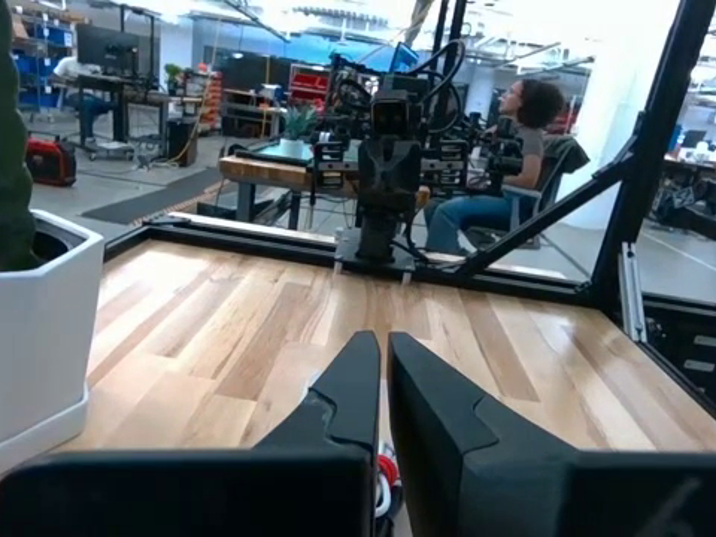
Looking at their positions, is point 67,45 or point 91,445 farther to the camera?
point 67,45

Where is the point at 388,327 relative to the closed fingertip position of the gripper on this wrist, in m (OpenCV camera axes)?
(0.028, 0.051, 0.476)

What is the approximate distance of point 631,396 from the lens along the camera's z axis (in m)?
0.513

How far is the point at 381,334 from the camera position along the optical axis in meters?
0.565

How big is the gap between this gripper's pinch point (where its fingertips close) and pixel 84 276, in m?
0.280

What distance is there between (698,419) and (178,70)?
5.141 metres

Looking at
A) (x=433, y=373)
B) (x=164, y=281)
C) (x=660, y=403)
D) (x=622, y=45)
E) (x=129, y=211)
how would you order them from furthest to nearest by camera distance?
(x=622, y=45), (x=129, y=211), (x=164, y=281), (x=660, y=403), (x=433, y=373)

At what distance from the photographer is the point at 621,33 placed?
4.018 meters

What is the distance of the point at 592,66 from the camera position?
4.176 meters

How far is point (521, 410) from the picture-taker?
0.455m

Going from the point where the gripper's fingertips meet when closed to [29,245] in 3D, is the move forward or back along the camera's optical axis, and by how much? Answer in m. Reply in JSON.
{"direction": "forward", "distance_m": 0.198}

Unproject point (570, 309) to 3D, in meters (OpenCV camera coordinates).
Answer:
(0.320, 0.062, 0.732)

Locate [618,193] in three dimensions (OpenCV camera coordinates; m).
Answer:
(0.378, -0.110, 0.707)

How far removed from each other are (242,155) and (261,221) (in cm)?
43.6

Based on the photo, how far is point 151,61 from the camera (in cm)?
470.2

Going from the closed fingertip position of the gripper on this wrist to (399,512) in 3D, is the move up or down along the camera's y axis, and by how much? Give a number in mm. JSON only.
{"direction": "down", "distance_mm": 141}

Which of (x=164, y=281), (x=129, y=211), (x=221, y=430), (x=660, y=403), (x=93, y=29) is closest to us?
(x=221, y=430)

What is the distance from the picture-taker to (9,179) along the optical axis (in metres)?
0.289

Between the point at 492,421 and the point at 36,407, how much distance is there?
326 millimetres

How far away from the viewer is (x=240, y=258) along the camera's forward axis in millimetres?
736

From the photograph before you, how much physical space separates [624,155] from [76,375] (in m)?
0.709

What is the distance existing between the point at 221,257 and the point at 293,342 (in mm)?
273

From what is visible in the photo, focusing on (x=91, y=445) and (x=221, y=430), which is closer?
(x=91, y=445)

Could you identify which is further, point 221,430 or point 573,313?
point 573,313

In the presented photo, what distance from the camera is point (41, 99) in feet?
15.752

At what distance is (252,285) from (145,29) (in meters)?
5.045

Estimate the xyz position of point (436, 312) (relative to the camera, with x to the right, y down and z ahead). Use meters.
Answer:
(0.105, 0.059, 0.653)
